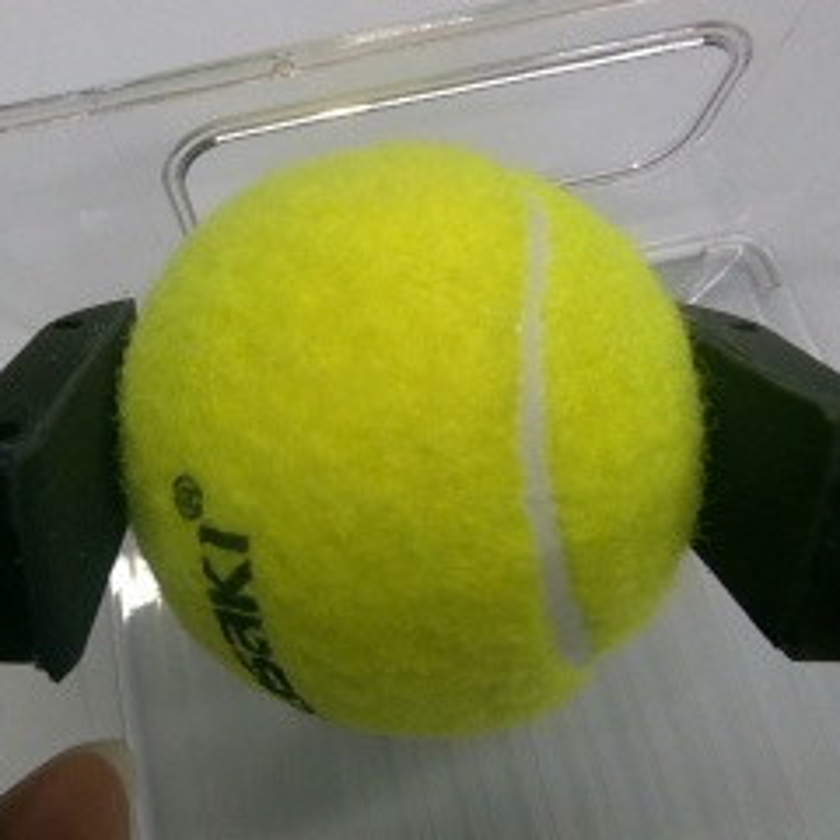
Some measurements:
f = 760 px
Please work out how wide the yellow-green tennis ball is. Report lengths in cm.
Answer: 6.4 cm or so.
